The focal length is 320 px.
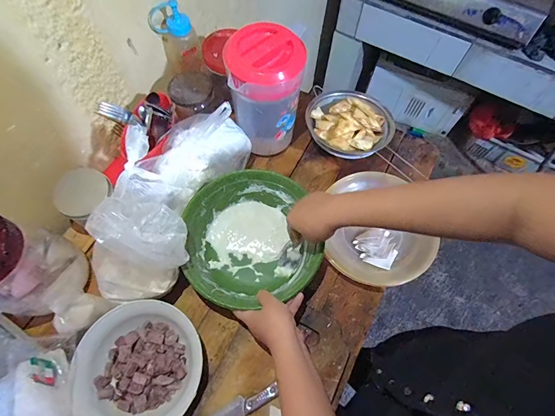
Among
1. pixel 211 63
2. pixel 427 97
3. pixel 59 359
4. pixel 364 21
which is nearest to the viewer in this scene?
pixel 59 359

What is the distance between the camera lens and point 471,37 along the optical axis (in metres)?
1.112

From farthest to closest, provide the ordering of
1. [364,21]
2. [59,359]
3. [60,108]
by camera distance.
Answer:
[364,21], [60,108], [59,359]

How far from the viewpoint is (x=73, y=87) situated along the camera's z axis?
21.16 inches

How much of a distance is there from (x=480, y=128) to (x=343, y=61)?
718mm

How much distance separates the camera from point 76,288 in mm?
523

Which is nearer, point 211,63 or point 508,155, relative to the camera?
point 211,63

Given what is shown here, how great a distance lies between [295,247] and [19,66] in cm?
49.0

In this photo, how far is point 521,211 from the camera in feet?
1.022

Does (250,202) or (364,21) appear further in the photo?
(364,21)

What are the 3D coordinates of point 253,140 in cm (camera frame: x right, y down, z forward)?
(-4.8, -13.5, 65.0)

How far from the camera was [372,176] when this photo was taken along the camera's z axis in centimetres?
62.4

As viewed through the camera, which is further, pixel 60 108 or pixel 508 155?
pixel 508 155

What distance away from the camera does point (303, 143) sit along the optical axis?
0.705 metres

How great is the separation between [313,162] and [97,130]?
1.413ft

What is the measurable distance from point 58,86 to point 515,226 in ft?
2.132

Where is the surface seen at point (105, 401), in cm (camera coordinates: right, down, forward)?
(-25.8, 29.1, 48.6)

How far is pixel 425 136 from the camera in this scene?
1.644 meters

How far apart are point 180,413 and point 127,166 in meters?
0.359

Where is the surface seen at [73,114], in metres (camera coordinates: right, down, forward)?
(-0.353, -0.162, 0.563)

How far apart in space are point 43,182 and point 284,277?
1.495ft

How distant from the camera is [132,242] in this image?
42.6 cm

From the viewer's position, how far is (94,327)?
0.496 meters
